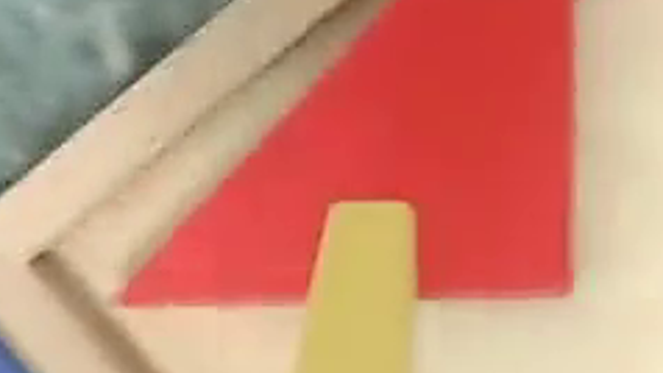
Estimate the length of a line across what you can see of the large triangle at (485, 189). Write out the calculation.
Physical size ≈ 4.5 cm
Edges: (339, 57), (570, 265)
Size in pixels = sqrt((570 - 339)^2 + (265 - 57)^2) = 311 px
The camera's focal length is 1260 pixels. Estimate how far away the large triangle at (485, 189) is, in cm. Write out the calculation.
Distance = focal length * physical size / size in pixels = 1260 * 4.5 / 311 = 18.2 cm
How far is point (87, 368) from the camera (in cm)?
18.6
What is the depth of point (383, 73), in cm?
18.0
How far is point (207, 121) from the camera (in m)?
0.184
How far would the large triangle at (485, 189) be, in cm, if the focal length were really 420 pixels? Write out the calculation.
Distance = focal length * physical size / size in pixels = 420 * 4.5 / 311 = 6.1 cm
